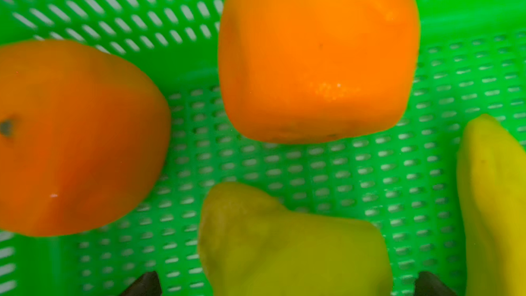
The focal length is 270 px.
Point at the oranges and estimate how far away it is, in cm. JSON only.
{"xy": [318, 42], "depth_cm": 7.5}
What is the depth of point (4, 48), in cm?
9.6
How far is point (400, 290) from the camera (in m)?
0.13
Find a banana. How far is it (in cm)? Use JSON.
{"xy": [507, 235], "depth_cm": 10.5}
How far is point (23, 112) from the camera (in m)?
0.09
